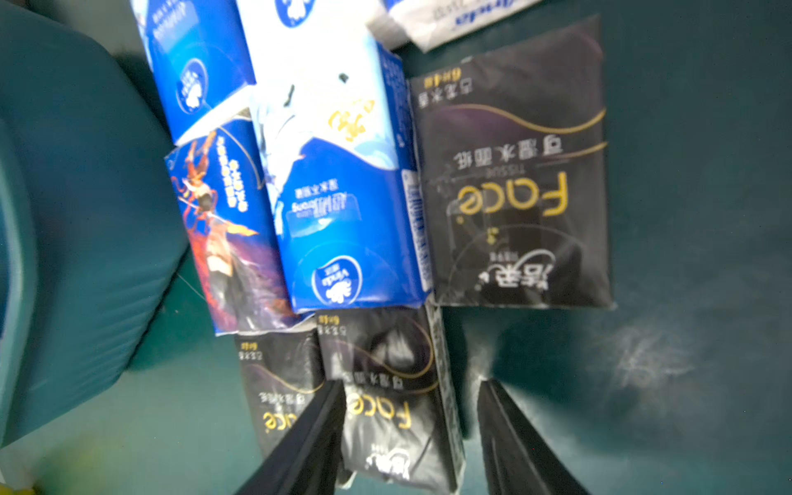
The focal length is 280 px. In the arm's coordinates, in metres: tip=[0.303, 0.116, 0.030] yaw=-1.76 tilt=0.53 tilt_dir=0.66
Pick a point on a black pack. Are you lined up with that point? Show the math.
Black pack: at (393, 411)
Spot straight below the gripper: (399, 403)
Error right in the picture ≈ -0.002 m
Error up in the picture ≈ -0.002 m
Picture right, in the arm's axes = (cos(yaw), sin(yaw)) = (cos(-1.76), sin(-1.76)) = (-0.188, -0.982)
Picture up, in the arm's axes = (-sin(yaw), cos(yaw)) = (0.982, -0.188)
Move = error right × picture right + error up × picture up = -0.002 × (-0.188, -0.982) + (-0.002) × (0.982, -0.188) = (-0.002, 0.002) m
New position = tip + move = (0.303, 0.116) + (-0.002, 0.002) = (0.301, 0.118) m
Distance to move = √((-0.002)² + 0.002²) = 0.003 m
Lined up (within 0.02 m)? 0.003 < 0.02, so yes
